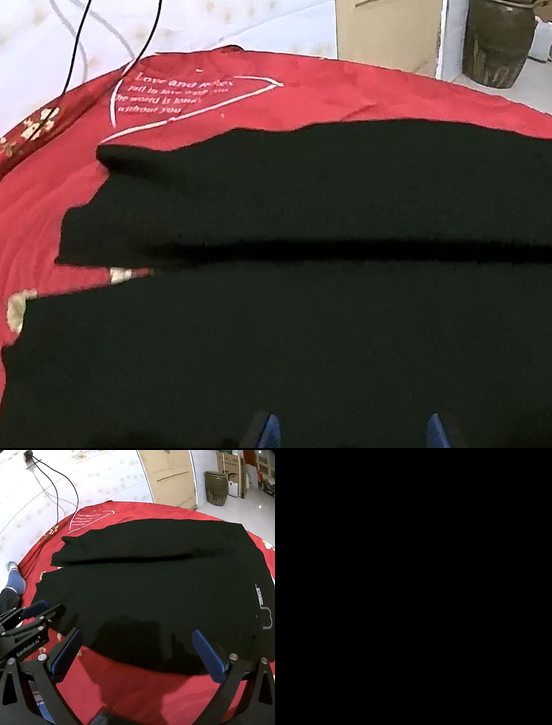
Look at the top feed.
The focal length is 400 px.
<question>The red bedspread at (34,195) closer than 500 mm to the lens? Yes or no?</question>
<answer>yes</answer>
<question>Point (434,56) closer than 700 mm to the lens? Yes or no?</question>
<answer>no</answer>
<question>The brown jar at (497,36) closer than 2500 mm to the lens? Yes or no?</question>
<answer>yes</answer>
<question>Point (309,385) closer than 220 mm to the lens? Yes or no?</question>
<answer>yes</answer>
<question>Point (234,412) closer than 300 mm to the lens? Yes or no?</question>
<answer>yes</answer>
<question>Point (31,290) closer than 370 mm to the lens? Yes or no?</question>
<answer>yes</answer>
